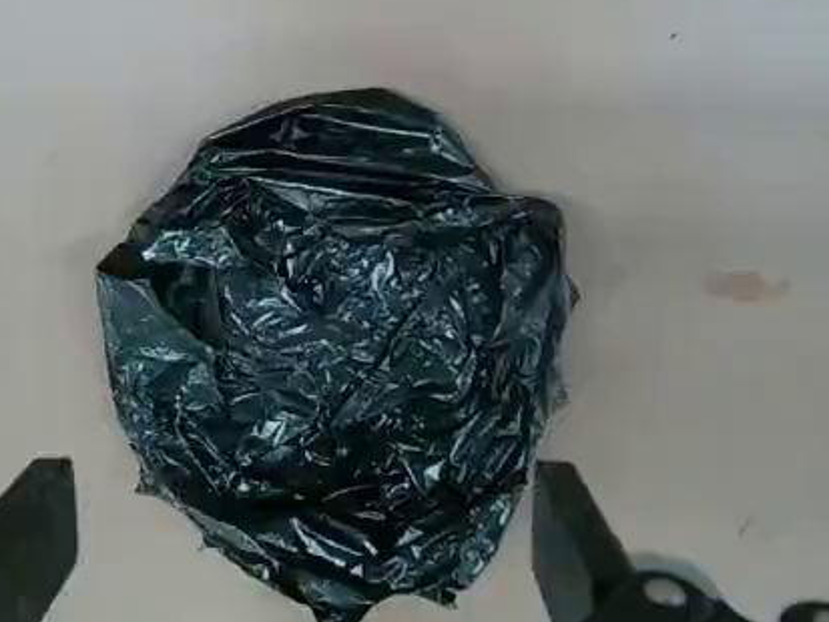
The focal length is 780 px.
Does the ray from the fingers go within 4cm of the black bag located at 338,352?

no

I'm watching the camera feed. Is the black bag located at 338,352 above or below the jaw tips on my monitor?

above

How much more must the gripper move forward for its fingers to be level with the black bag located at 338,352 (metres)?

0.410

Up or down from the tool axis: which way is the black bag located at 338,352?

down

